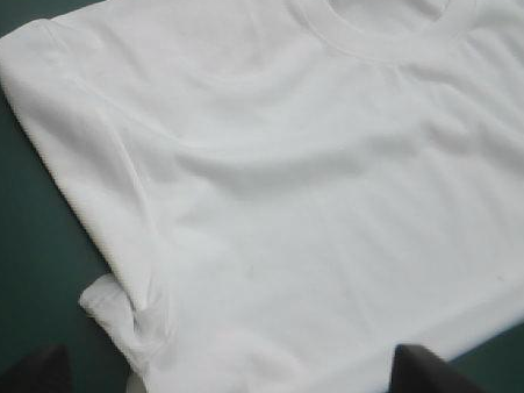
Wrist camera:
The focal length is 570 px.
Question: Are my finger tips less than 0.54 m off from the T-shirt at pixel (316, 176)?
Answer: Yes.

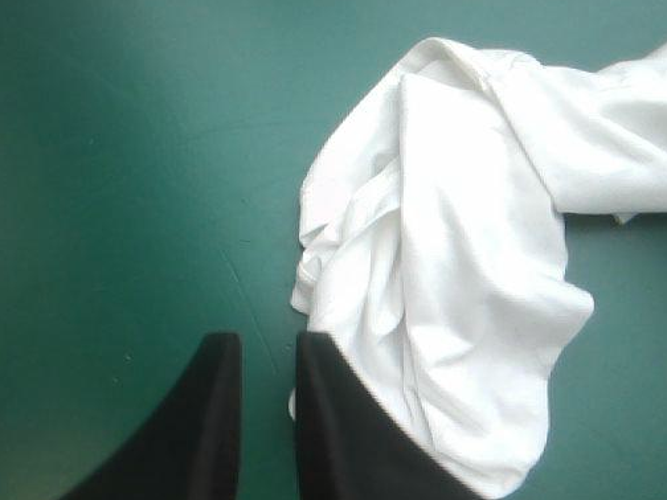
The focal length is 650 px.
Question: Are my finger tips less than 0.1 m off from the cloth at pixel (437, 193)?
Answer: No.

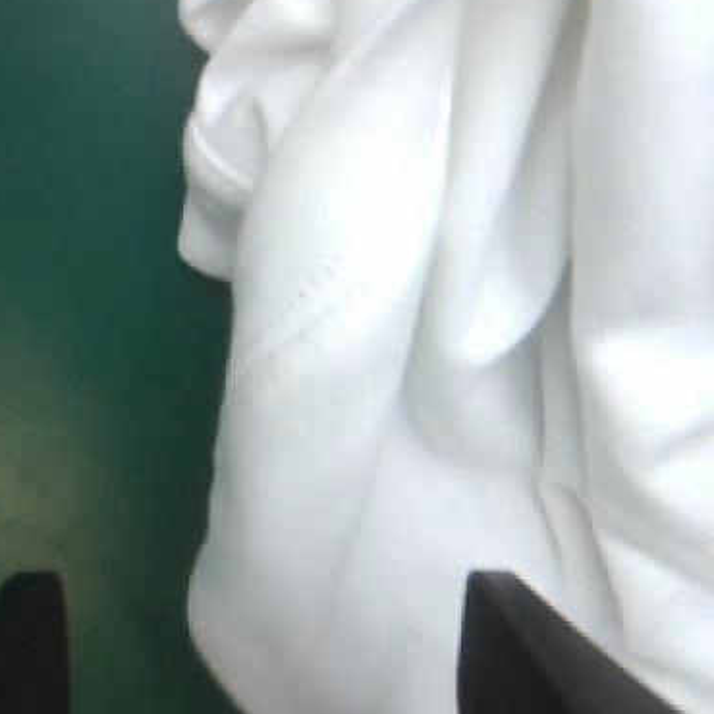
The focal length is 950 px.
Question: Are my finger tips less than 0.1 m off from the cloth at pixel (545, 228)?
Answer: Yes.

